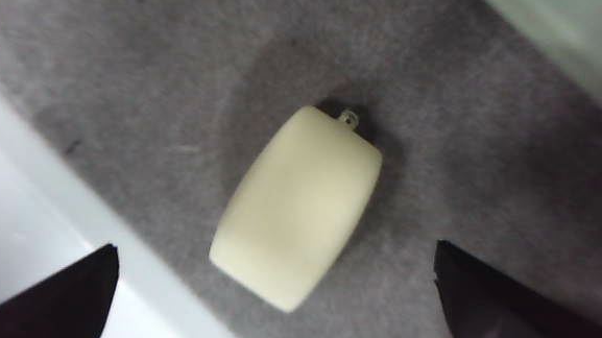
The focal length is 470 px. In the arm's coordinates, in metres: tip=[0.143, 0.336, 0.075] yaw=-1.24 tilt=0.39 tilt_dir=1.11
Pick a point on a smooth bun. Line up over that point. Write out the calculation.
Smooth bun: at (298, 206)
Where the gripper would land: (299, 235)
Gap right in the image ≈ 0.000 m
Gap up in the image ≈ 0.009 m
Image right, in the arm's axes = (cos(yaw), sin(yaw)) = (cos(-1.24), sin(-1.24)) = (0.325, -0.946)
Image up, in the arm's axes = (-sin(yaw), cos(yaw)) = (0.946, 0.325)
Move = gap right × image right + gap up × image up = 0.000 × (0.325, -0.946) + 0.009 × (0.946, 0.325) = (0.009, 0.003) m
New position = tip + move = (0.143, 0.336) + (0.009, 0.003) = (0.152, 0.339) m
Distance to move = √(0.009² + 0.003²) = 0.009 m
Already lined up (within 0.02 m)? 0.009 < 0.02, so yes
